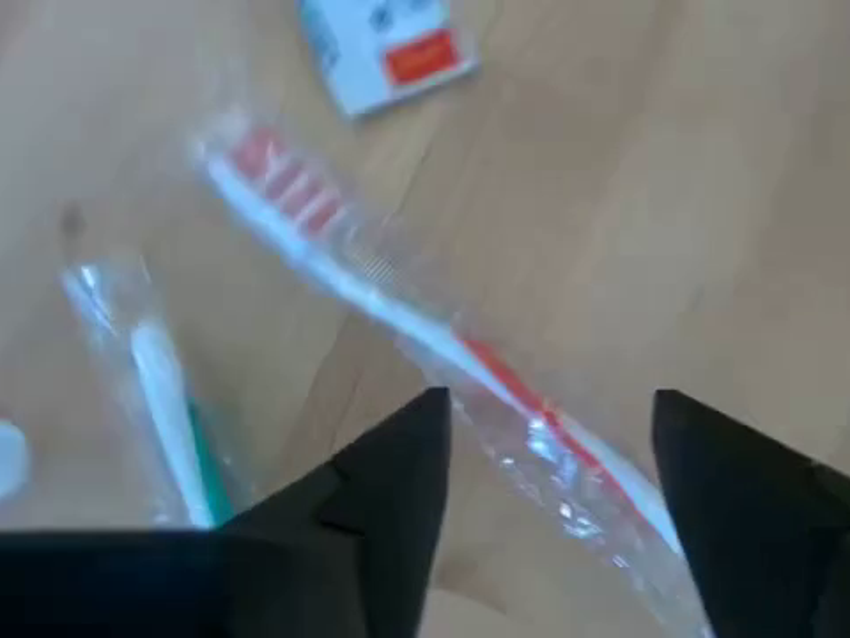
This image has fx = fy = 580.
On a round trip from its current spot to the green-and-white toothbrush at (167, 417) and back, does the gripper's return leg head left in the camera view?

no

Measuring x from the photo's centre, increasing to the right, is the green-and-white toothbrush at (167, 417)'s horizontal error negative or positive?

negative

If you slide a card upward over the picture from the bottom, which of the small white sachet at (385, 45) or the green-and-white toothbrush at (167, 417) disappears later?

the small white sachet

